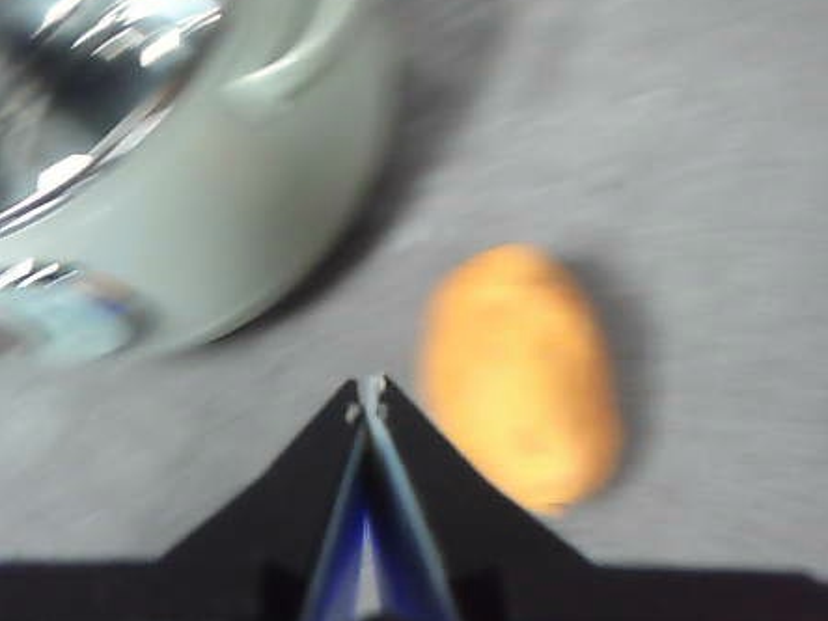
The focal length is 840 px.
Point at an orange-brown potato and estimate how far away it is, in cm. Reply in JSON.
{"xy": [513, 351], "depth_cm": 29.2}
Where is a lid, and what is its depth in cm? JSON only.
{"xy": [32, 25], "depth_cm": 44.3}
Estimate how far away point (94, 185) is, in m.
0.292
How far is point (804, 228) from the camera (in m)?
0.313
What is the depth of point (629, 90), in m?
0.372
